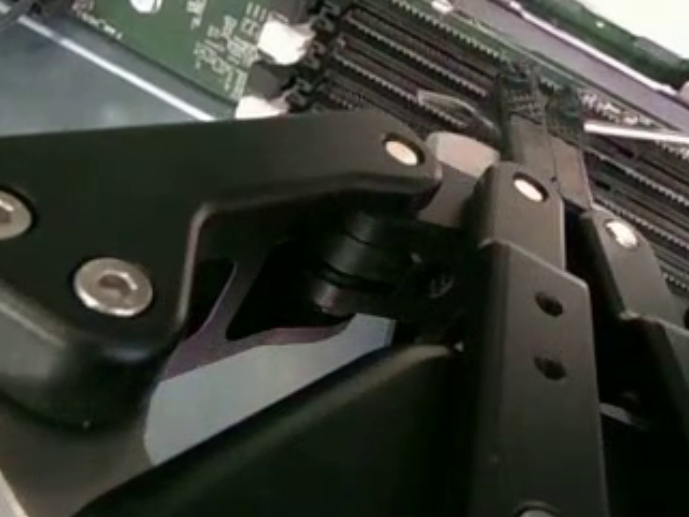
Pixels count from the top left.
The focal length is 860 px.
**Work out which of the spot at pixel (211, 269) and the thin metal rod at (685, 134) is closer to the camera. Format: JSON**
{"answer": "spot at pixel (211, 269)"}

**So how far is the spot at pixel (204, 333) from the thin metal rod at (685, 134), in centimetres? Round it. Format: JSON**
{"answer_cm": 12}

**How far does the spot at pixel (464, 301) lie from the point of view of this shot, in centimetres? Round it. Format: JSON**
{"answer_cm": 10}

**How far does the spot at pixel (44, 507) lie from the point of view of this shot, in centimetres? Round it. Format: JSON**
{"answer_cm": 7}

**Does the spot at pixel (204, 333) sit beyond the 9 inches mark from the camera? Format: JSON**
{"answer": false}

